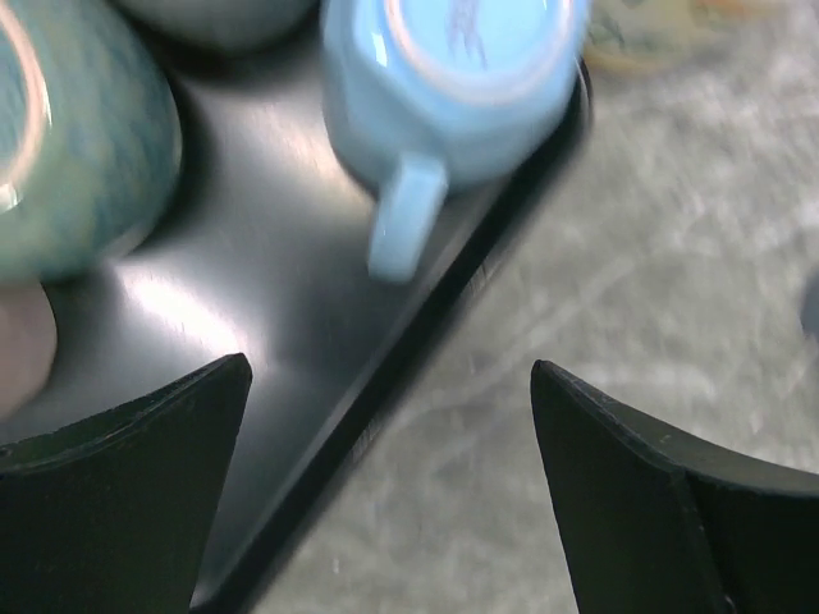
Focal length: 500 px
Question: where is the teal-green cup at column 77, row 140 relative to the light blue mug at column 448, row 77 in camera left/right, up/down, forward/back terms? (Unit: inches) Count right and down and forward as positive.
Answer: [-4.1, 0.3, 0.7]

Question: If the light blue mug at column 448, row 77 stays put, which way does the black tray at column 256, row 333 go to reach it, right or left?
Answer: right

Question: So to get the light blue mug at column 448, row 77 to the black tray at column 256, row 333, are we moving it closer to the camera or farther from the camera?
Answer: farther

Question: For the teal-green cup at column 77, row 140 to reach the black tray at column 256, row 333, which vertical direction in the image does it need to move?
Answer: down

